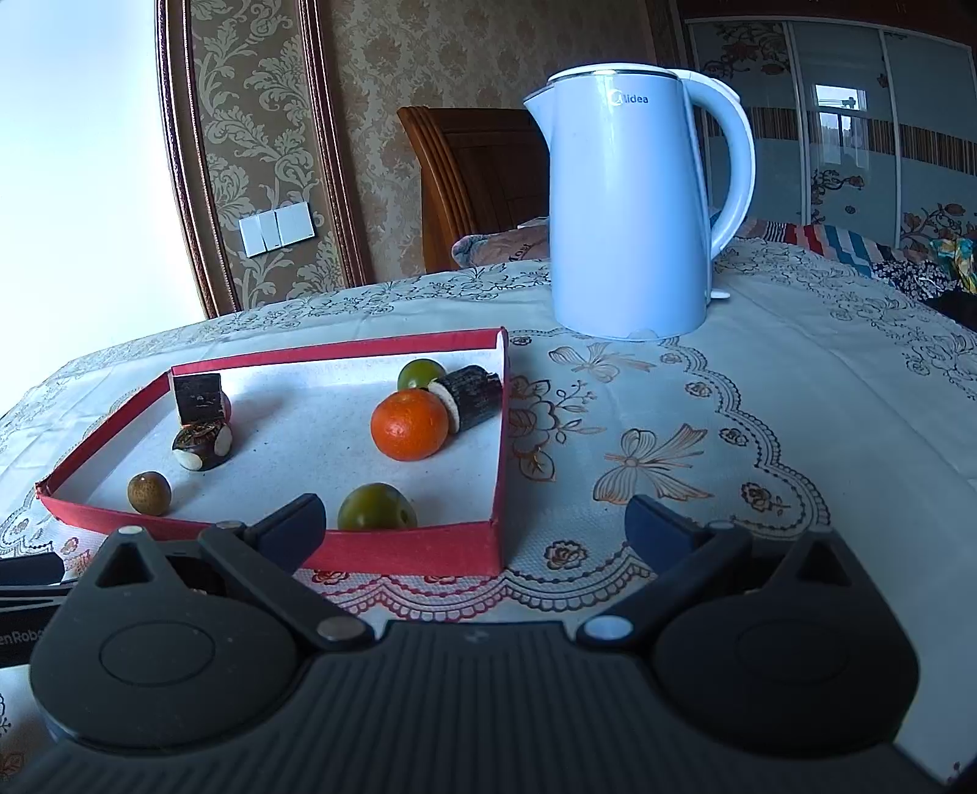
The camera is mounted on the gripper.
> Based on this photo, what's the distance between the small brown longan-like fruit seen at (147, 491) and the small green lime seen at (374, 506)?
15.7 centimeters
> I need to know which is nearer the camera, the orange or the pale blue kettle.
the orange
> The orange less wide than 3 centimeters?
no
